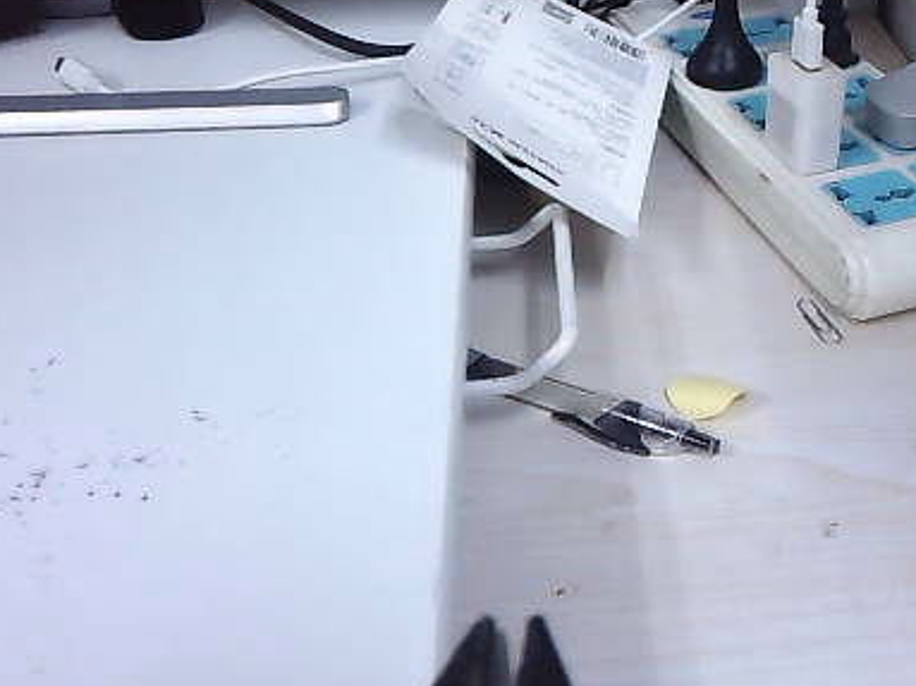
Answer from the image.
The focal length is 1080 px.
With 50 centimeters more along my pointing direction, would I still be short of the pen at (613, 417)?
1: Yes
2: No
2: No
quick check: the power strip at (864, 170) left or right of the tool tip
1: right
2: left
1: right
In which direction and by how much should the end effector translate sideways to align with the pen at (613, 417) in cm?
0.4 centimeters to the right.
how far forward must the claw go to be level with the paper tag at (546, 99)
1: 64.7 centimeters
2: 33.1 centimeters
3: 126.4 centimeters
2: 33.1 centimeters
